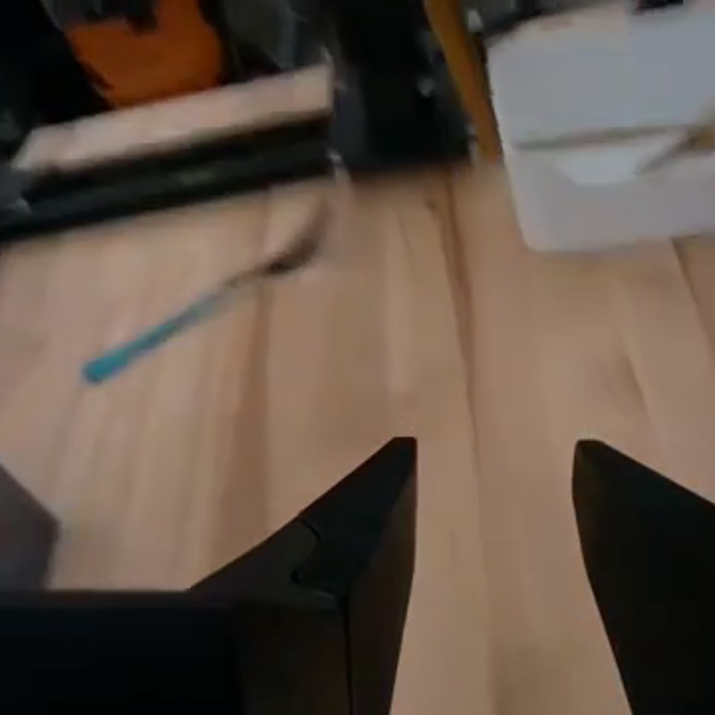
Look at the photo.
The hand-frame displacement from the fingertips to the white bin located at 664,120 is 138 millimeters right, 63 millimeters up and 379 millimeters forward.
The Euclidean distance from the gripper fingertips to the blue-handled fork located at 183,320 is 391 millimeters.
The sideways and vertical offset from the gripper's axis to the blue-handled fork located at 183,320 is 196 millimeters left and 69 millimeters down.
